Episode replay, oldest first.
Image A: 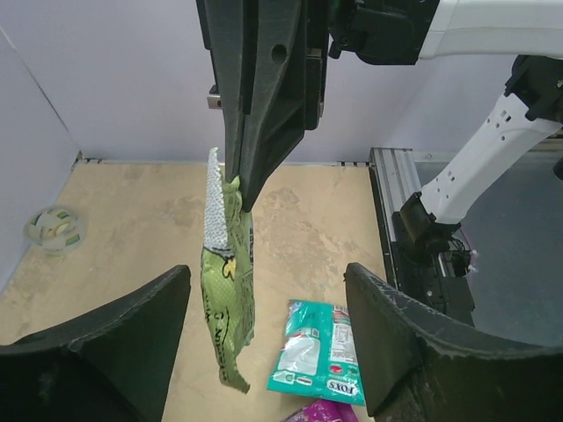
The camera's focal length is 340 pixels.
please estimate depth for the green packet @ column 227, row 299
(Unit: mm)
about 121 millimeters
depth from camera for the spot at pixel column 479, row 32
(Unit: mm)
about 291 millimeters
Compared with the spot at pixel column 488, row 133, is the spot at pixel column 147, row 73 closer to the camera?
no
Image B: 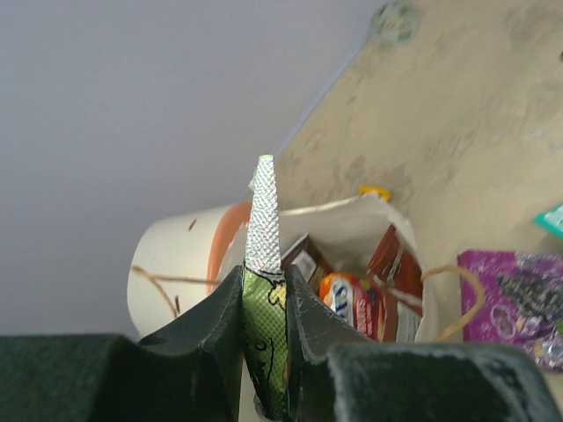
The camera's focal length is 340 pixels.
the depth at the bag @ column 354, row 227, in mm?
about 394 millimeters
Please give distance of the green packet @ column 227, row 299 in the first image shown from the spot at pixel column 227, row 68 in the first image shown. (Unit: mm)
about 117 millimeters
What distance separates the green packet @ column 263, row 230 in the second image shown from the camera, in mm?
about 131 millimeters
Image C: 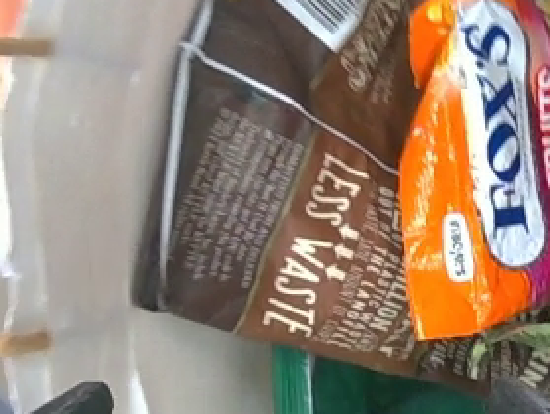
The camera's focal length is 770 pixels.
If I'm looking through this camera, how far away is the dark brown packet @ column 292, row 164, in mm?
about 263 millimeters
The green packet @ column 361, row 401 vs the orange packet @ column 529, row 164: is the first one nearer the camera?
no
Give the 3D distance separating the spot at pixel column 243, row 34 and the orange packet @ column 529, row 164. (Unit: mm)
about 111 millimeters
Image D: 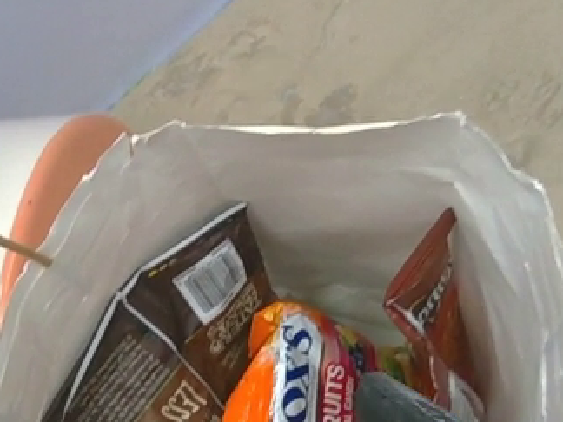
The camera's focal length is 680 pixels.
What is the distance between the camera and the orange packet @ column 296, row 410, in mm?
about 361 millimeters
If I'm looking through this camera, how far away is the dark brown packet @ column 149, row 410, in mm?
about 344 millimeters
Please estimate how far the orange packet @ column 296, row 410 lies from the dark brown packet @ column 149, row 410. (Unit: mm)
about 79 millimeters
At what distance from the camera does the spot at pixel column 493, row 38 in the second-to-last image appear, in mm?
about 270 millimeters
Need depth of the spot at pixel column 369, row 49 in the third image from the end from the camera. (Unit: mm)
about 784 millimeters
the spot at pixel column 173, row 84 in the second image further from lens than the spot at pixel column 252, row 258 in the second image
yes
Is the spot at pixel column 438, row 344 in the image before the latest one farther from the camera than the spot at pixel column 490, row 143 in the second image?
no
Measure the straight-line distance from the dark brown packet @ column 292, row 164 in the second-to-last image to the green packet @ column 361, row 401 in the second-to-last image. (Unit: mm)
about 132 millimeters
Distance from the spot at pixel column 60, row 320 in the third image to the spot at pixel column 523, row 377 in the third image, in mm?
about 218 millimeters
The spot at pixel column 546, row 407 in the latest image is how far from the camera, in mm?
about 260 millimeters
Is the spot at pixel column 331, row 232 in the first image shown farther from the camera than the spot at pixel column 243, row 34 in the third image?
yes
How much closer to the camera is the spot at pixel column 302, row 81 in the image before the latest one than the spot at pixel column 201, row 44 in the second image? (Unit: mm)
318 millimeters
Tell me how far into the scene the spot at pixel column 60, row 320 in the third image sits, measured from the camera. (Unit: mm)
about 202 millimeters
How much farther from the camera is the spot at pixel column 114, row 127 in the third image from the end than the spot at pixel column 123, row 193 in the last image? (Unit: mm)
238 millimeters
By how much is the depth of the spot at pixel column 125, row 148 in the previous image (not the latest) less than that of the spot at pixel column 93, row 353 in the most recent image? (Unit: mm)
109 millimeters
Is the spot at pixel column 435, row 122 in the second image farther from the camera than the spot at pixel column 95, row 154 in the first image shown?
no
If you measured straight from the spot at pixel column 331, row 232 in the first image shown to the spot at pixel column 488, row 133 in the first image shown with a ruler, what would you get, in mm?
about 340 millimeters
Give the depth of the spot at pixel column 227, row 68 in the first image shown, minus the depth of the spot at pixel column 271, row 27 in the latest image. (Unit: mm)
-551 millimeters
